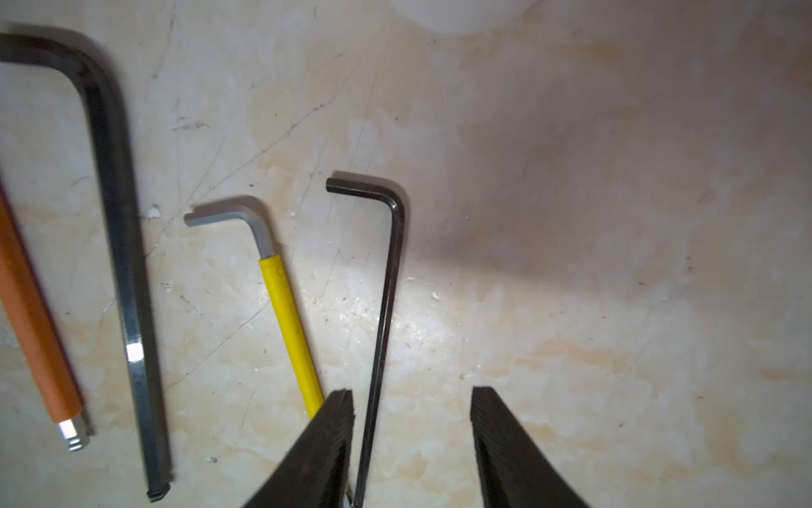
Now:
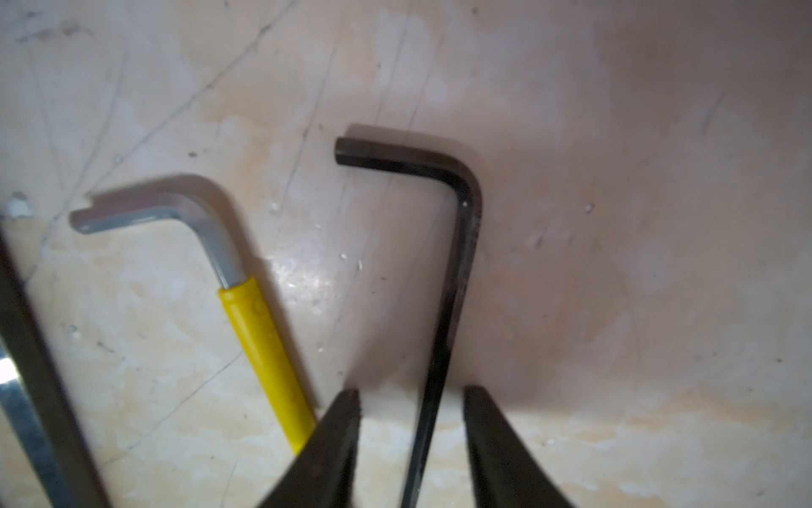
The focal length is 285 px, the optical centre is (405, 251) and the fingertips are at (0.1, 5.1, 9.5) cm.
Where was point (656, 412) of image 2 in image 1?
[533, 355]
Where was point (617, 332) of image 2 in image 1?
[496, 296]
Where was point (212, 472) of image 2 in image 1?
[239, 395]
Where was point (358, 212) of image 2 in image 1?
[339, 218]
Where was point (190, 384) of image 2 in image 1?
[232, 326]
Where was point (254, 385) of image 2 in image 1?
[273, 327]
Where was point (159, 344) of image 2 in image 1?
[217, 297]
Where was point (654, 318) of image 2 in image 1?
[517, 287]
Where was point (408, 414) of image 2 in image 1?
[370, 352]
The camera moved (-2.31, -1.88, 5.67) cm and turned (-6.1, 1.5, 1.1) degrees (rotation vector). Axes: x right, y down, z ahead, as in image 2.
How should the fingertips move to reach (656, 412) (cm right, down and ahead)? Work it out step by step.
Match in image 1: (533, 355)
Lens distortion: small
With the camera's turn undone = (533, 355) rotated by (6.1, -1.5, -1.1) degrees = (522, 319)
Disparity in x = 522 - 656 = -134 px
Pixels from centre = 522 - 405 = 117 px
Depth = (focal length * move right - pixels from centre * move ahead) / disparity = (285 * (-2.31) - 117 * 5.67) / (-134) = (-658.35 - 663.39) / (-134) = -1321.74 / (-134) = 9.9 cm
Right of the camera ≈ 8.7 cm
Down from the camera ≈ 5.2 cm
From the fingertips = (right, down, depth) - fingertips = (8.7, 5.2, 9.9) - (0.1, 5.1, 9.5) = (8.6, 0.1, 0.4) cm
Between the fingers? no
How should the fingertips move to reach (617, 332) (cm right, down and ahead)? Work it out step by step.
Match in image 1: (496, 296)
Lens distortion: small
With the camera's turn undone = (496, 296) rotated by (6.1, -1.5, -1.1) degrees = (487, 263)
Disparity in x = 487 - 617 = -130 px
Pixels from centre = 487 - 405 = 82 px
Depth = (focal length * move right - pixels from centre * move ahead) / disparity = (285 * (-2.31) - 82 * 5.67) / (-130) = (-658.35 - 464.94) / (-130) = -1123.29 / (-130) = 8.6 cm
Right of the camera ≈ 6.4 cm
Down from the camera ≈ 2.3 cm
From the fingertips = (right, down, depth) - fingertips = (6.4, 2.3, 8.6) - (0.1, 5.1, 9.5) = (6.3, -2.8, -0.9) cm
Between the fingers? no
